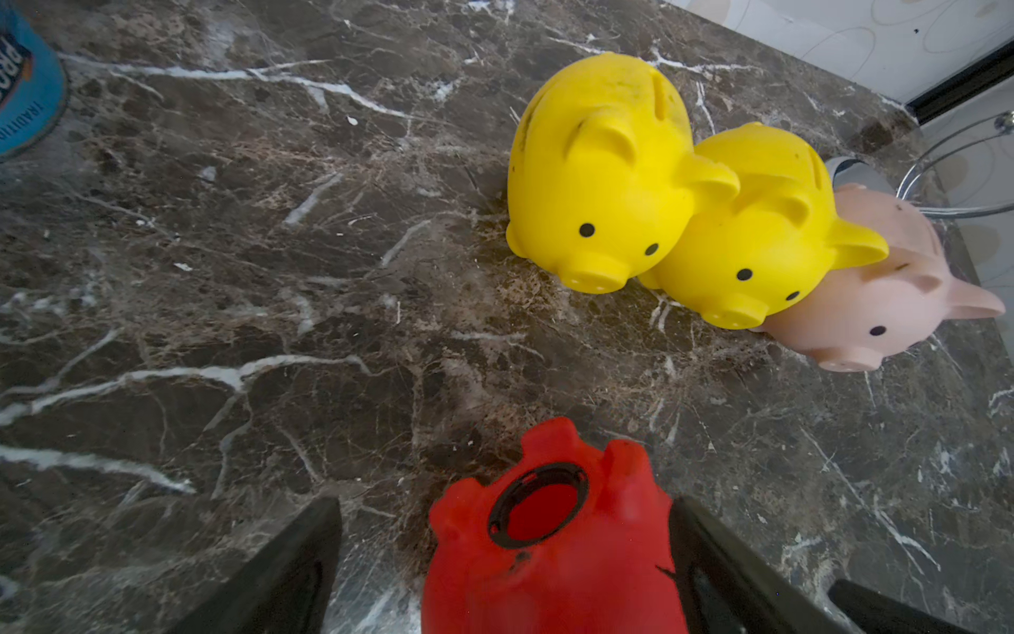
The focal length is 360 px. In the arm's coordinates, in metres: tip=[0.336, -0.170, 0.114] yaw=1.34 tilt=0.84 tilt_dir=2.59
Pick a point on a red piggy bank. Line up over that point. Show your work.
Red piggy bank: pixel (554, 558)
Where the gripper would land: (456, 489)
Offset right in the picture: about 0.023 m
Offset up in the picture: about -0.016 m
Picture right, in the arm's axes = (cos(yaw), sin(yaw)) = (cos(1.34), sin(1.34)) = (0.229, 0.973)
Picture up, in the arm's axes = (-sin(yaw), cos(yaw)) = (-0.973, 0.229)
Move = offset right * picture right + offset up * picture up = 0.023 * (0.229, 0.973) + (-0.016) * (-0.973, 0.229) = (0.021, 0.019) m
Target = tip + move = (0.336, -0.170) + (0.021, 0.019) = (0.357, -0.151) m
Distance to move = sqrt(0.021^2 + 0.019^2) = 0.028 m
Already lined up (within 0.02 m)? 0.028 >= 0.02, so no
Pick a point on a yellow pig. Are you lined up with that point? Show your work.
Yellow pig: pixel (758, 249)
Where the gripper would land: (456, 489)
Offset right in the picture: about 0.150 m
Offset up in the picture: about 0.107 m
Picture right, in the arm's axes = (cos(yaw), sin(yaw)) = (cos(1.34), sin(1.34)) = (0.229, 0.973)
Picture up, in the arm's axes = (-sin(yaw), cos(yaw)) = (-0.973, 0.229)
Move = offset right * picture right + offset up * picture up = 0.150 * (0.229, 0.973) + 0.107 * (-0.973, 0.229) = (-0.070, 0.170) m
Target = tip + move = (0.336, -0.170) + (-0.070, 0.170) = (0.266, 0.000) m
Distance to move = sqrt((-0.070)^2 + 0.170^2) = 0.184 m
Lined up (within 0.02 m)? 0.184 >= 0.02, so no
